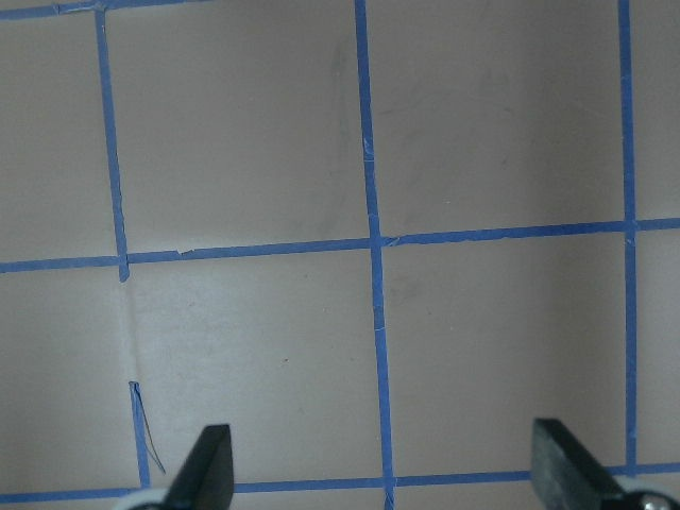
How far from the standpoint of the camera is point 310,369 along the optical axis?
0.483 m

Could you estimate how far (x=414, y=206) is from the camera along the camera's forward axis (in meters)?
0.464

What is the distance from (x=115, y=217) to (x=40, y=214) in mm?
74

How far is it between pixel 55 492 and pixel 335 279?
0.365 metres

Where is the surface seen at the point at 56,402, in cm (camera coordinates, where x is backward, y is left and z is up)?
(-49.6, 28.7, -14.8)

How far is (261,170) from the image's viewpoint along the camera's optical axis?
466mm

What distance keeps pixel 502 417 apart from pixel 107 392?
1.279 feet

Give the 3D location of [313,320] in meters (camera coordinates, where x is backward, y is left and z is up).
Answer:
(-0.478, 0.027, -0.063)

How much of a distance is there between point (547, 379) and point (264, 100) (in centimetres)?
37.8

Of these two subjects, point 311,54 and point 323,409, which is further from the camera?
point 323,409

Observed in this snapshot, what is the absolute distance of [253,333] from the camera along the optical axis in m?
0.482

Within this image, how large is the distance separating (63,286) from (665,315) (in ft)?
1.903

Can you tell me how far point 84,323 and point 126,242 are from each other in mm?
92

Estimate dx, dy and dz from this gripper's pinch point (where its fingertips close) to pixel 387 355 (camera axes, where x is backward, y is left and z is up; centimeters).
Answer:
(-31.9, -3.2, -4.0)

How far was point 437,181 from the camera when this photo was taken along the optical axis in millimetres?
461

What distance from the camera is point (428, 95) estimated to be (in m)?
0.454

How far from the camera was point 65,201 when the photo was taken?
0.476m

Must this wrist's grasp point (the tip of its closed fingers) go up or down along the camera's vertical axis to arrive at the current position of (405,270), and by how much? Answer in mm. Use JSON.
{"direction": "up", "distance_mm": 43}

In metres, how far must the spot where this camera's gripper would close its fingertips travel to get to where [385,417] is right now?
0.341

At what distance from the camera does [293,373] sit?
0.484 metres

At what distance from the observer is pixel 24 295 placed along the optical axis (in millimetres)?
487

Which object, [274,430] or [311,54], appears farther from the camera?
[274,430]

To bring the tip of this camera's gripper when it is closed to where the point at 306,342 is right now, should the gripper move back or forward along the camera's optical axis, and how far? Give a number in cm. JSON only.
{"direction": "forward", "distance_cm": 32.1}

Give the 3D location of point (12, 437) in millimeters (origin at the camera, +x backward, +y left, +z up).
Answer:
(-501, 337, -186)

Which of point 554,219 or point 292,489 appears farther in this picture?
point 292,489
